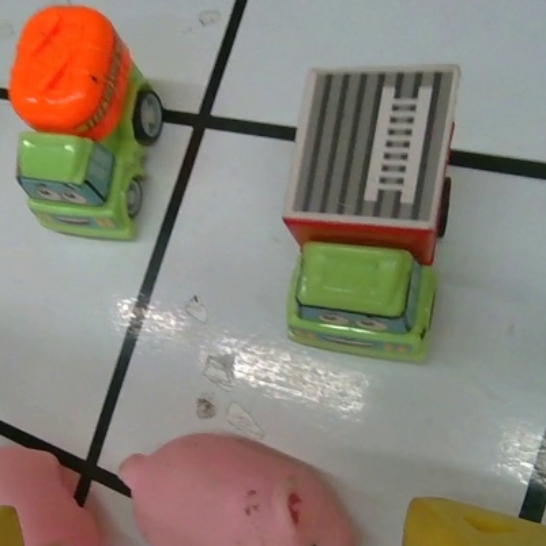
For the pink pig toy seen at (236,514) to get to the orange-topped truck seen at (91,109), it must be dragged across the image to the left.
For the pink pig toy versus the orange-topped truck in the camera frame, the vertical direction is down.
